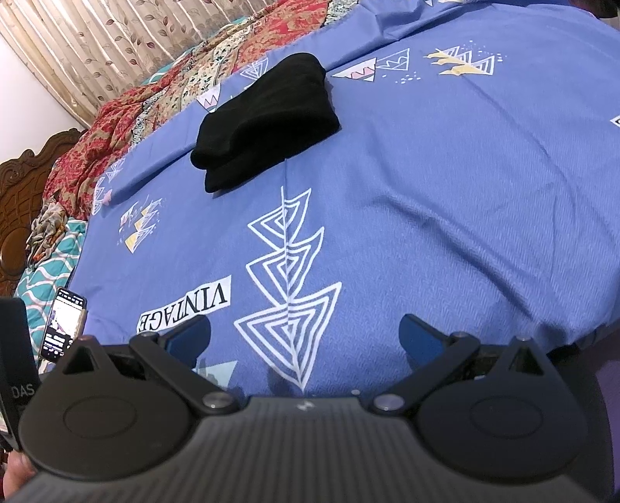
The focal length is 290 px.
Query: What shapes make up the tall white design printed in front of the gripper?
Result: Stacked nested triangles
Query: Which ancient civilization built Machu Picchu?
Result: The Inca
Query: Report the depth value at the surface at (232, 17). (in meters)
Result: Approx. 1.033 m
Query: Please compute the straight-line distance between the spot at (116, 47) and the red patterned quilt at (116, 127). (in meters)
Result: Approx. 0.653 m
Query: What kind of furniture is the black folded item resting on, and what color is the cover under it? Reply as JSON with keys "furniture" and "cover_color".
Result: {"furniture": "bed", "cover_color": "blue"}
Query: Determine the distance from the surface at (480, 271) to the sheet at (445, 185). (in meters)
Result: Approx. 0.080 m
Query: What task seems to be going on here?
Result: Folding or picking up a black cloth item
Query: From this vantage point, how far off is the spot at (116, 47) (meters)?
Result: Approx. 0.977 m
